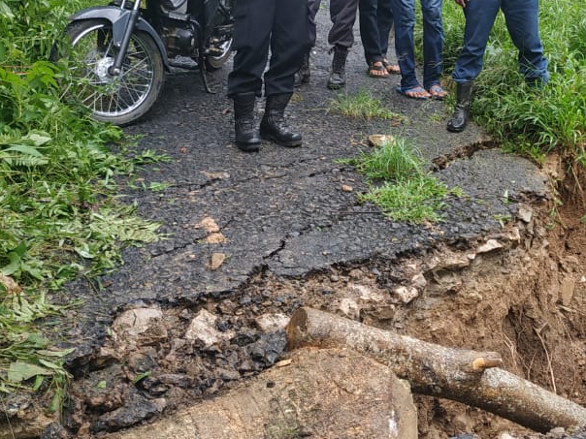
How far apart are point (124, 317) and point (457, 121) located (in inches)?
101

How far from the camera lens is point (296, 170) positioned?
436cm

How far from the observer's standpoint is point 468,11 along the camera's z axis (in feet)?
15.4

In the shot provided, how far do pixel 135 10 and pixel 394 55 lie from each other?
2.89m

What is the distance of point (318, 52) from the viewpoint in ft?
22.7

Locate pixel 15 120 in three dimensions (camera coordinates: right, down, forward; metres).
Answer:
(-1.37, -0.50, 4.07)

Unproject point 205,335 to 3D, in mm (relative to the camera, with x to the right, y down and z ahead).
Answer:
(-330, 445, 3158)

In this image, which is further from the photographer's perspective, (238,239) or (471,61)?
(471,61)

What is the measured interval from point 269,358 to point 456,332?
103 centimetres

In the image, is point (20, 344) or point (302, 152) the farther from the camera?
point (302, 152)

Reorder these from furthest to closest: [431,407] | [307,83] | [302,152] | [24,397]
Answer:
[307,83] > [302,152] > [431,407] > [24,397]

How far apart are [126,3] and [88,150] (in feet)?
3.88

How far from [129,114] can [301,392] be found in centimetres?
254

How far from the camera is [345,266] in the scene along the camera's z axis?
3.52 meters

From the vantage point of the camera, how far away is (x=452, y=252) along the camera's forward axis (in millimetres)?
3717

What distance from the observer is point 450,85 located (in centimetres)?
569

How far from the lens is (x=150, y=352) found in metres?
3.08

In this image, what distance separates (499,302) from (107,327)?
183 centimetres

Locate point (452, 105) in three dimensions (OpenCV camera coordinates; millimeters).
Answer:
(1097, -786, 5251)

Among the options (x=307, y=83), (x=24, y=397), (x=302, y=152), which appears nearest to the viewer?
(x=24, y=397)

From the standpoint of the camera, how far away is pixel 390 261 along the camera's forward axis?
3.60 meters

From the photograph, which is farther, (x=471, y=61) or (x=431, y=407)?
(x=471, y=61)

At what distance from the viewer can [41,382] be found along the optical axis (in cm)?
283
